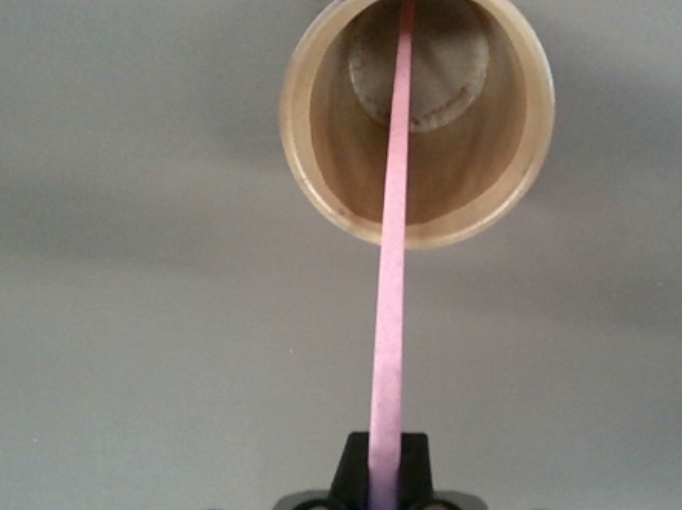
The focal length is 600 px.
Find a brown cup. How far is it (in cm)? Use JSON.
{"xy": [332, 148], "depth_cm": 20.8}
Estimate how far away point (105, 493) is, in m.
0.410
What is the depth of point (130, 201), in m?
0.318
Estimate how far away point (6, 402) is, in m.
0.374
